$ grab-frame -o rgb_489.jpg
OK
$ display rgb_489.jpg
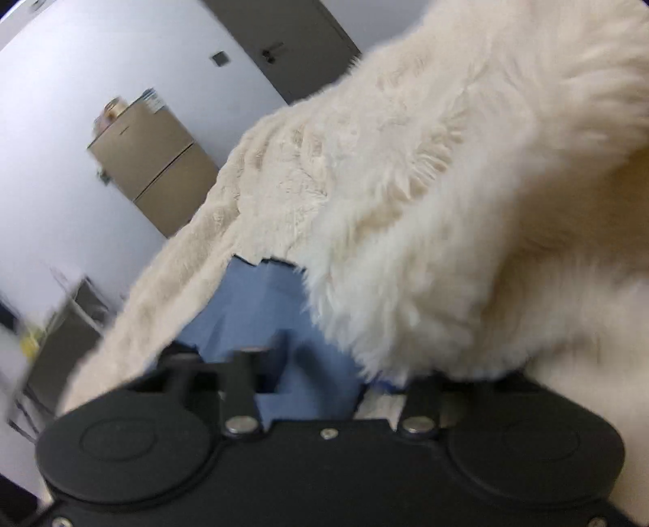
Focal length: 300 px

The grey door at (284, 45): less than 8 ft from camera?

yes

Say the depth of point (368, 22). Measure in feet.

About 4.9 ft from the camera.

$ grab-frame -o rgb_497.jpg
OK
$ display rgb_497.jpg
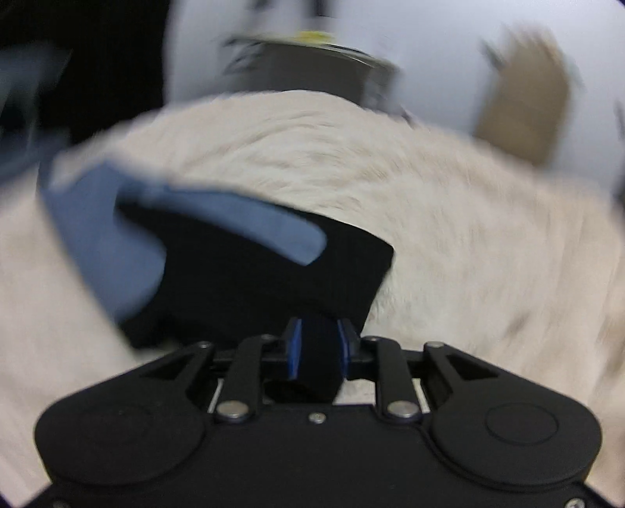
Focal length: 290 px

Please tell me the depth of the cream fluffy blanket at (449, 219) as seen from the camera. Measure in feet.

It's about 1.3 ft away.

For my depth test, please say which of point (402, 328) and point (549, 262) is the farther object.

Probably point (549, 262).

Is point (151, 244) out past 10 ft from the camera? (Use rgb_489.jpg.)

no

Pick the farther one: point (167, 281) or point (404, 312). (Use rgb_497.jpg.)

Point (404, 312) is farther.

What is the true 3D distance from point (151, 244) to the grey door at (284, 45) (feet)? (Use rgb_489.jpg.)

approx 4.7 ft

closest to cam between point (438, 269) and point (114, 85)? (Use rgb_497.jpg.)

Point (438, 269), it seems.

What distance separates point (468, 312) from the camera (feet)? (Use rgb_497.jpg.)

The depth is 0.8 ft.

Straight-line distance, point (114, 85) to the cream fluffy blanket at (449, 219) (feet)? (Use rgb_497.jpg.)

5.7 ft

